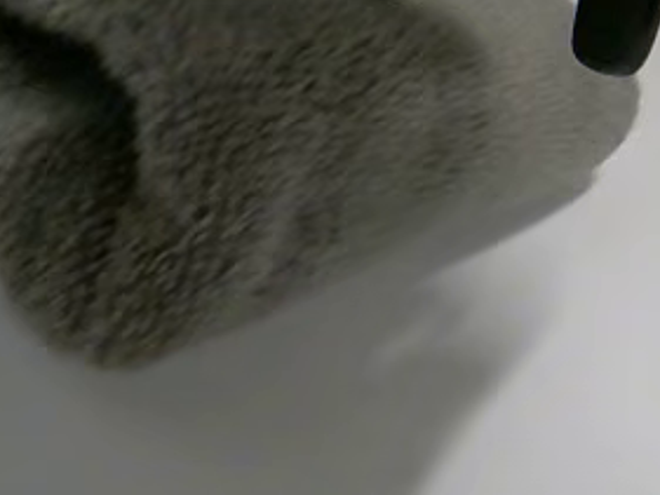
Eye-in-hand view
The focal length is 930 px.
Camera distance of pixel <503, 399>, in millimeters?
210 millimeters
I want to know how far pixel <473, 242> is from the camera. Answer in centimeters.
25 centimeters
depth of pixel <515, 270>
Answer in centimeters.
25 centimeters
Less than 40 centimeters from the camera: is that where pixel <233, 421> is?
Yes
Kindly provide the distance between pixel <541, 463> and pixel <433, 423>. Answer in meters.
0.03 meters
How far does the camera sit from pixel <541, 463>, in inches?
8 inches
